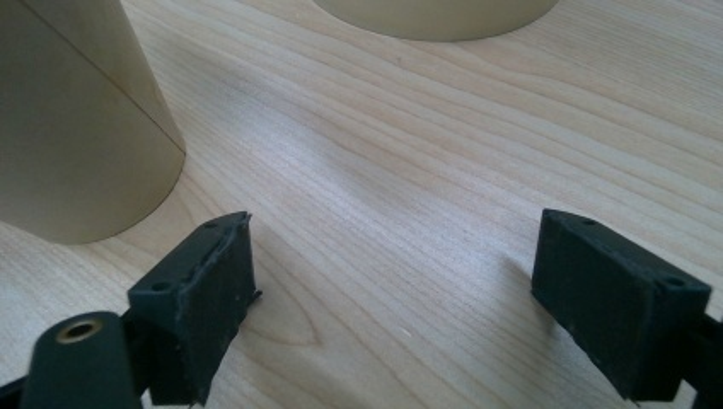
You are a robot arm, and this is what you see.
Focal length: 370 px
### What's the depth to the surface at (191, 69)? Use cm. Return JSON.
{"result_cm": 14.6}

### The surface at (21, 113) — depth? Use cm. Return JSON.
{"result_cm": 6.8}

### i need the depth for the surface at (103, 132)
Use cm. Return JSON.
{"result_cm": 8.5}

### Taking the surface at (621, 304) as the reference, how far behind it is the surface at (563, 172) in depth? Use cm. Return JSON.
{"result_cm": 5.9}

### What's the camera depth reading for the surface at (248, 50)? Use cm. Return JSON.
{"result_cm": 15.2}

